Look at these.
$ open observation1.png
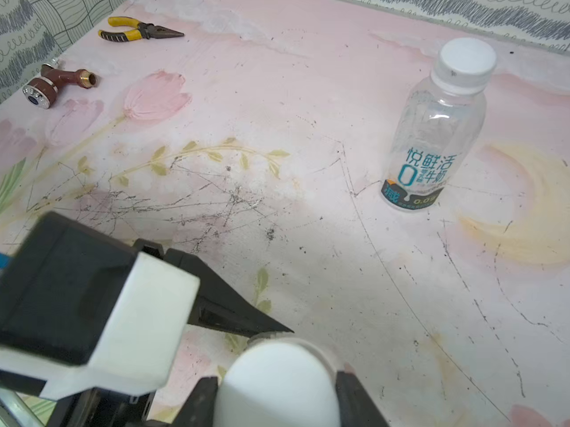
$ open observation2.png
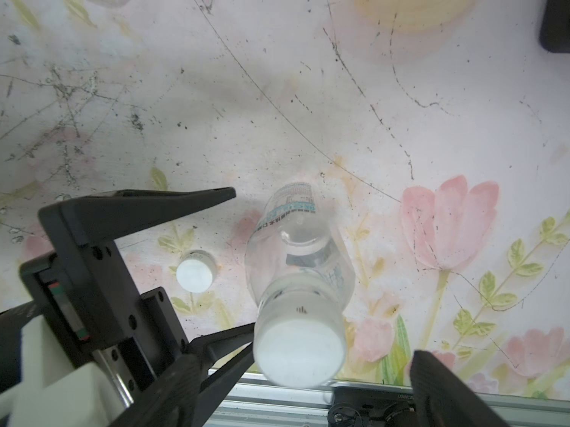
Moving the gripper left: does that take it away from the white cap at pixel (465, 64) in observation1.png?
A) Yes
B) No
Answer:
A)
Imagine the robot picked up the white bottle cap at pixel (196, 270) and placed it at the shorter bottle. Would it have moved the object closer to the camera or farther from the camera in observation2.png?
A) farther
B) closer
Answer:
B)
